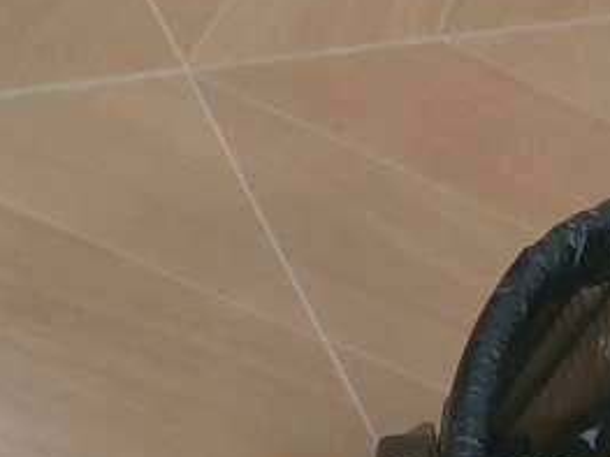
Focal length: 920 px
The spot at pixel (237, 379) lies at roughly 46.4 centimetres from the camera.
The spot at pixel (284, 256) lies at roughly 51.6 centimetres from the camera.
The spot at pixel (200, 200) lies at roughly 52.3 centimetres from the camera.
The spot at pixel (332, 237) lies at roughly 53.4 centimetres from the camera.
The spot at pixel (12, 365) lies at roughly 43.8 centimetres from the camera.
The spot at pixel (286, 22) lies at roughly 63.1 centimetres from the camera.
